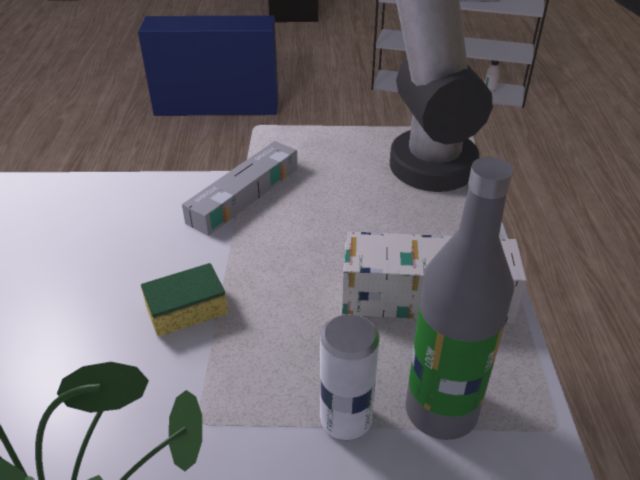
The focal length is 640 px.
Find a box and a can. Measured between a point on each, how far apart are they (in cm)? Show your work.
Box: pixel (239, 188), depth ≈ 90.3 cm
Can: pixel (348, 375), depth ≈ 57.1 cm
Offset across the image ≈ 23.7 cm
Depth offset = 90.3 - 57.1 = 33.2 cm
Total distance = √(offset across the image² + depth offset²) = √(23.7² + 33.2²) = 40.8 cm
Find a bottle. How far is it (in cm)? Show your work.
Pixel: (462, 312)
Edge pixels: (422, 291), (509, 304)
Apparent span = √((509 - 422)² + (304 - 291)²) = 88 px
True span ≈ 7.2 cm
Depth = focal length · true span / apparent span = 640 · 7.2 / 88 = 52.4 cm
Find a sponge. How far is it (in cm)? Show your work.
Pixel: (184, 299)
Edge pixels: (148, 310), (222, 286)
Apparent span = √((222 - 148)² + (310 - 286)²) = 78 px
True span ≈ 8.7 cm
Depth = focal length · true span / apparent span = 640 · 8.7 / 78 = 71.4 cm
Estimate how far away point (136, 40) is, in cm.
309.7
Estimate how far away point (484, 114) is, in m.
0.894
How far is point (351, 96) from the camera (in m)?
2.677
